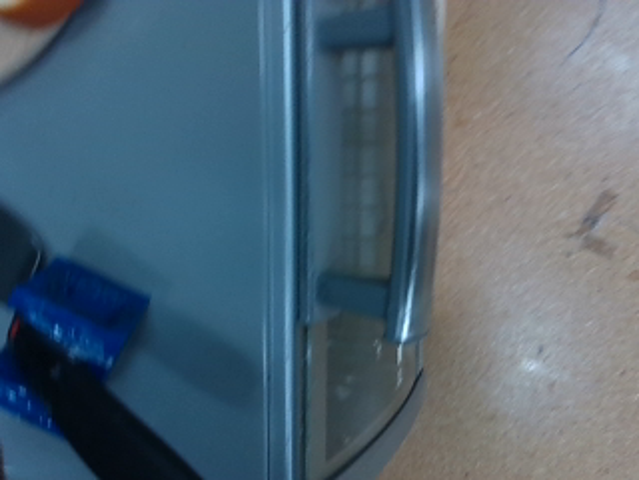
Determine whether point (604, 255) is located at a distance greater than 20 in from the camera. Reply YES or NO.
NO

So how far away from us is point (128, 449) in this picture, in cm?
19.4 cm

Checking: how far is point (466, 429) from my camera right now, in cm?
48.1 cm

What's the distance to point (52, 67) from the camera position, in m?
0.250 m

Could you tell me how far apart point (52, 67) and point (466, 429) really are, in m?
0.386 m

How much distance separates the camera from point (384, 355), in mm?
353 mm

